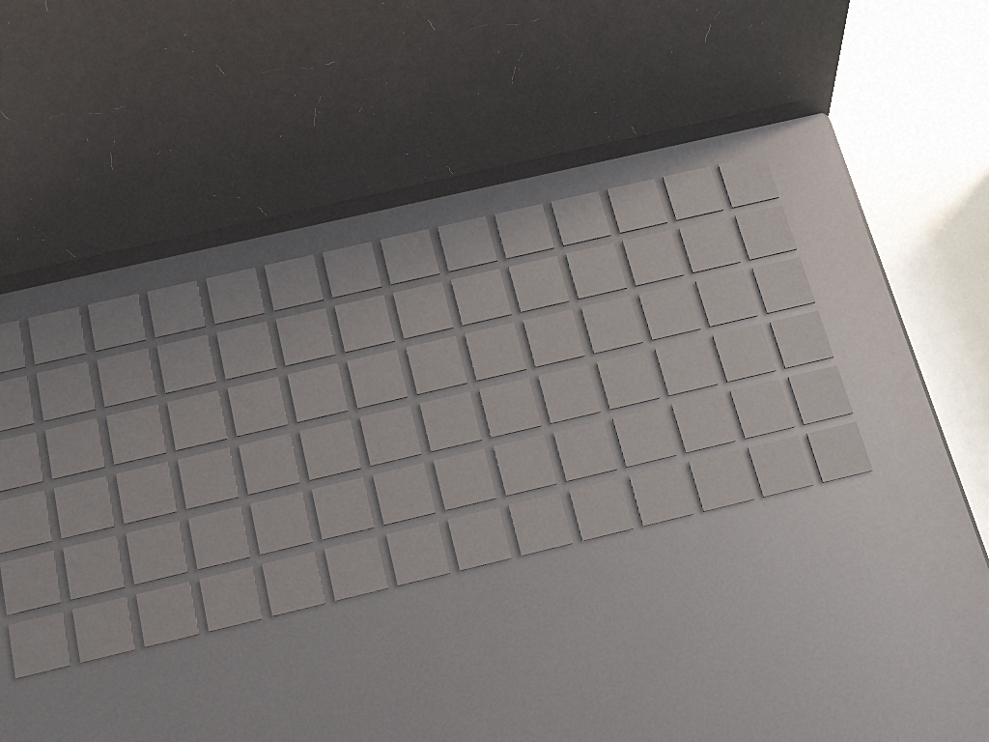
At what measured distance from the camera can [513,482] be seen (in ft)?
1.443

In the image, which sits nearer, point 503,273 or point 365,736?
point 365,736

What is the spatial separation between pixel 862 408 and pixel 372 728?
17.9cm

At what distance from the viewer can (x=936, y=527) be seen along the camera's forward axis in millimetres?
437

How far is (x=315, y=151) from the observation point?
441mm

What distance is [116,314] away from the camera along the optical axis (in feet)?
1.499

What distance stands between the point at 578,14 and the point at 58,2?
14.6cm

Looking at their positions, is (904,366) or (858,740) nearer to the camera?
(858,740)

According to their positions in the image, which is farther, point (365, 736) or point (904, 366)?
point (904, 366)

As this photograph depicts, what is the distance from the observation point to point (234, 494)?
43.8 cm

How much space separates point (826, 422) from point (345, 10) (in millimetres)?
191

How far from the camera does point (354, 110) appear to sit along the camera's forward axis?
43.1 cm

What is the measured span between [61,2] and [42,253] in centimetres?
9.8

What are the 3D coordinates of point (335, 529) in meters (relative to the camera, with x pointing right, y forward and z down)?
(-0.048, 0.435, 0.048)

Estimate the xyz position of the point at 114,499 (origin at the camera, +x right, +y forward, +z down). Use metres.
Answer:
(-0.116, 0.438, 0.039)

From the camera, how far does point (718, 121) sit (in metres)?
0.474

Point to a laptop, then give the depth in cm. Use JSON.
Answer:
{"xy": [461, 384], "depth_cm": 45.0}

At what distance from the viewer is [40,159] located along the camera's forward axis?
1.370ft
